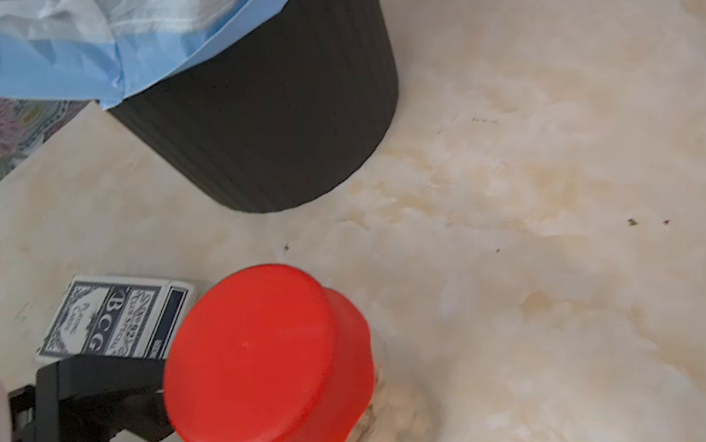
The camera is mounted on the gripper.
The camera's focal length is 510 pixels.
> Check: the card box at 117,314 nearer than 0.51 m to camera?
yes
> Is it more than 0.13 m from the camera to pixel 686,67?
yes
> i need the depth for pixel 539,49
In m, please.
About 0.379 m from the camera.
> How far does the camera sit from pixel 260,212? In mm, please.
Somewhere near 397 mm.
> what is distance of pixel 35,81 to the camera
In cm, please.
25.0 cm or so.
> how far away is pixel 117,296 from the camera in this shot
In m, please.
The depth is 0.382 m.
